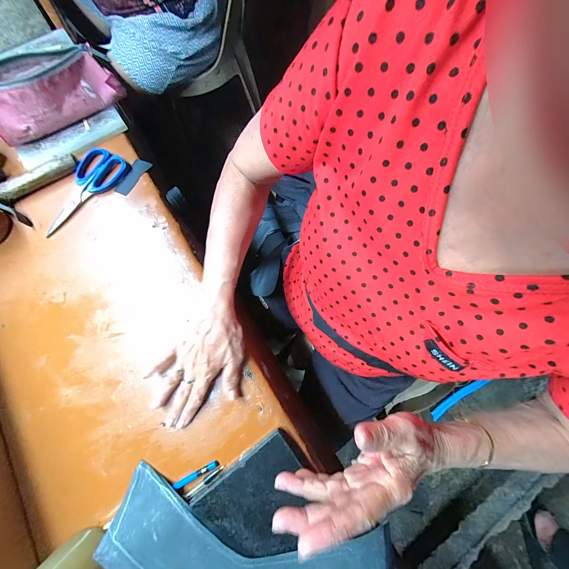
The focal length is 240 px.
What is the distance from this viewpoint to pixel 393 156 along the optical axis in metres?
0.167

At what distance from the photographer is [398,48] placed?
0.138m

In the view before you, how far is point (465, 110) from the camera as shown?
13.4 centimetres

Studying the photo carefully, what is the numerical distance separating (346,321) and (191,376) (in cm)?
21.4

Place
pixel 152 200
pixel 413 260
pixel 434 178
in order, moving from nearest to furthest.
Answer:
pixel 434 178 < pixel 413 260 < pixel 152 200

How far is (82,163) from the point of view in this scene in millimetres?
411

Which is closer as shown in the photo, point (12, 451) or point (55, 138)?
point (12, 451)

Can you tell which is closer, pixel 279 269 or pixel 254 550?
pixel 254 550

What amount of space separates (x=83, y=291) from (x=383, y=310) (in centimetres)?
42.7

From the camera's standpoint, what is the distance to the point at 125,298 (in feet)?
1.222

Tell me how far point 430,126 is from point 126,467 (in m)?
0.471

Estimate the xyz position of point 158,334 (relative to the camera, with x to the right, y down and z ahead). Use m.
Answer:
(-0.184, 0.073, 0.356)

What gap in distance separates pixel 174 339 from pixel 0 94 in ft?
1.464

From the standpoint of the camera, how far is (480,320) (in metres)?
0.188

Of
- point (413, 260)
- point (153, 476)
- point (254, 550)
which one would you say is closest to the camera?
point (413, 260)

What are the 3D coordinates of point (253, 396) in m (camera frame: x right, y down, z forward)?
(-0.042, 0.154, 0.336)

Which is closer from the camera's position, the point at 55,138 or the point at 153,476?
the point at 153,476

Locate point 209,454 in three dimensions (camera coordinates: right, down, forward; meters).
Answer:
(-0.098, 0.220, 0.316)

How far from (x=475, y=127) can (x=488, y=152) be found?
1.6cm

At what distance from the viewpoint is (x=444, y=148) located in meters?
0.148

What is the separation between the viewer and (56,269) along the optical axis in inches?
15.06

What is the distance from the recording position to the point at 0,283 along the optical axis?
377mm

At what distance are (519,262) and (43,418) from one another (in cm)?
53.3
